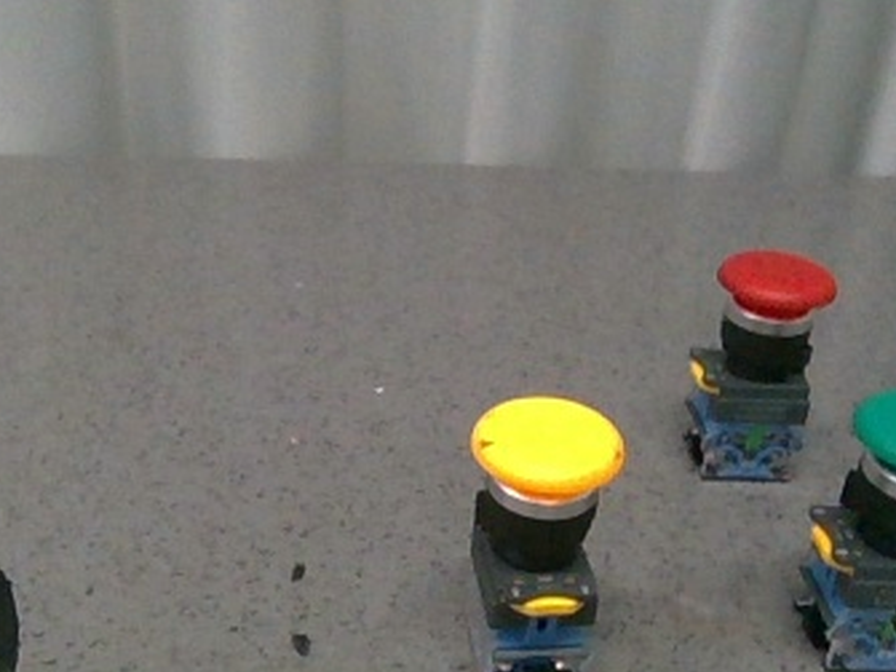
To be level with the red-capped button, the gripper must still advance twenty-four centimetres.
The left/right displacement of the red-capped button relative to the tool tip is fourteen centimetres right.
